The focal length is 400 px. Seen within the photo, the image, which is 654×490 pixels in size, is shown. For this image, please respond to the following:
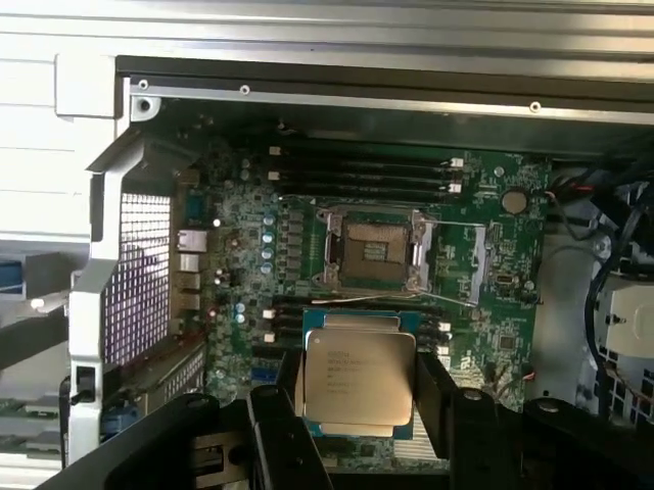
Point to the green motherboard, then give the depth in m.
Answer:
(510,275), 0.349 m

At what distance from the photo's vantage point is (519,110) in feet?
0.63

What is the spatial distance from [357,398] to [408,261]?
21.7cm

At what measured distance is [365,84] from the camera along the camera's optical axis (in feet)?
0.63

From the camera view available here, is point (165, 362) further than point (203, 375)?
No

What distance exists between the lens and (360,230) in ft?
1.14

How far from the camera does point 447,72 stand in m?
0.19

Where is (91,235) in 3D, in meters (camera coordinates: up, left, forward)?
(0.008, 0.129, 0.220)

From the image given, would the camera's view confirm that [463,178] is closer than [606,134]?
No

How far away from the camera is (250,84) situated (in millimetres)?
196

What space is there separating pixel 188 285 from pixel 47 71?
0.791 feet

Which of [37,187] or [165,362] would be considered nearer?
[165,362]

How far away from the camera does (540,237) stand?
0.35 m

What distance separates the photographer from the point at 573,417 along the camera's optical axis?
9.5 cm

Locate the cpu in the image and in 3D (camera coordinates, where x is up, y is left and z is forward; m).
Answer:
(357,381), at (-0.048, -0.011, 0.146)

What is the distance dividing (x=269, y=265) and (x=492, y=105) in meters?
0.22

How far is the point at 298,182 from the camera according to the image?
346 millimetres

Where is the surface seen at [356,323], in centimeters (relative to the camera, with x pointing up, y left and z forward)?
(-2.8, -1.1, 15.3)

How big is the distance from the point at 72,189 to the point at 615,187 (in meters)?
0.47
